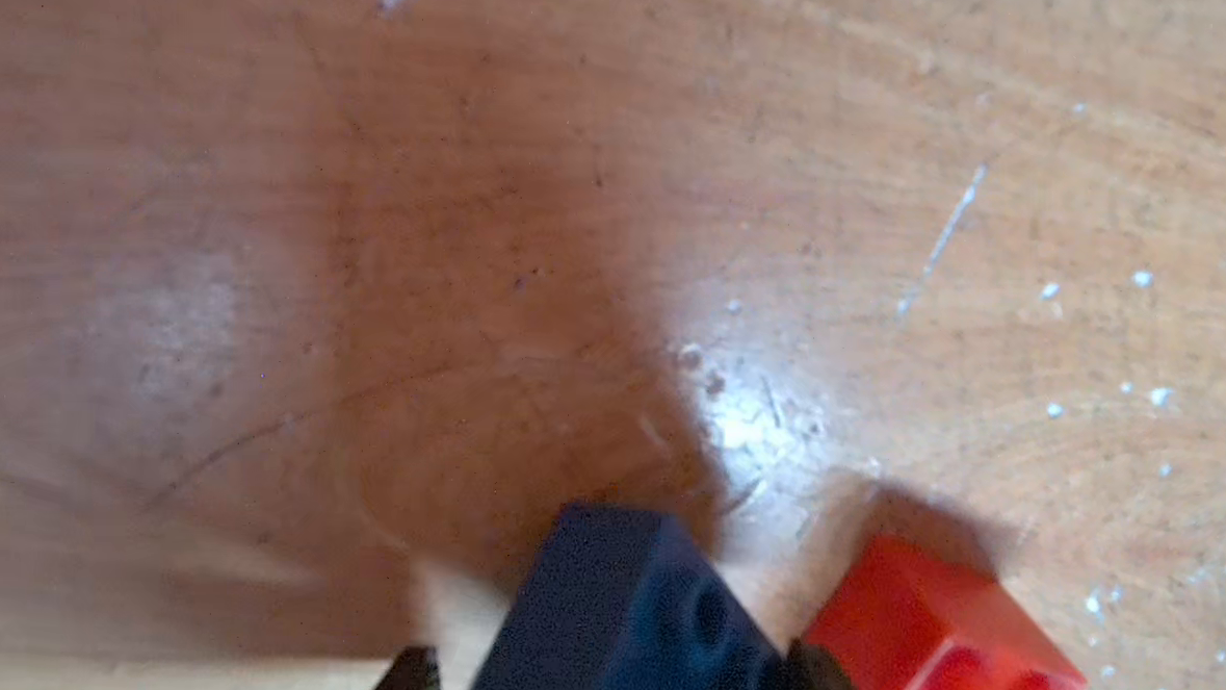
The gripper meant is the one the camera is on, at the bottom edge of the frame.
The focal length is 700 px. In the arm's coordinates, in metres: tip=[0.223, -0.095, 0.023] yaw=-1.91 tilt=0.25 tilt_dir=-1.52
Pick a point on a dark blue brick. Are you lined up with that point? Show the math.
Dark blue brick: at (630, 682)
Going straight down, the gripper lands at: (603, 678)
Gap right in the picture ≈ 0.001 m
Gap up in the picture ≈ 0.013 m
Picture right, in the arm's axes = (cos(yaw), sin(yaw)) = (cos(-1.91), sin(-1.91)) = (-0.333, -0.943)
Picture up, in the arm's axes = (-sin(yaw), cos(yaw)) = (0.943, -0.333)
Move = gap right * picture right + gap up * picture up = 0.001 * (-0.333, -0.943) + 0.013 * (0.943, -0.333) = (0.012, -0.005) m
Goal = tip + move = (0.223, -0.095) + (0.012, -0.005) = (0.235, -0.100) m
Distance to move = sqrt(0.012^2 + (-0.005)^2) = 0.013 m
Lined up (within 0.02 m)? 0.013 < 0.02, so yes
